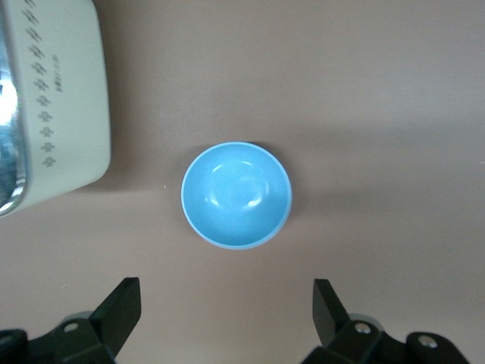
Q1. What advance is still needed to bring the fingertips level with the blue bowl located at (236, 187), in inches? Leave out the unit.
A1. 8.9

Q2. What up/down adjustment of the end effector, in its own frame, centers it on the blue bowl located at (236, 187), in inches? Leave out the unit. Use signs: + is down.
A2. -1.5

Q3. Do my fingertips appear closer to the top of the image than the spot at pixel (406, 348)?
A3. yes

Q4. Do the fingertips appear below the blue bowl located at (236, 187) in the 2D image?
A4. yes

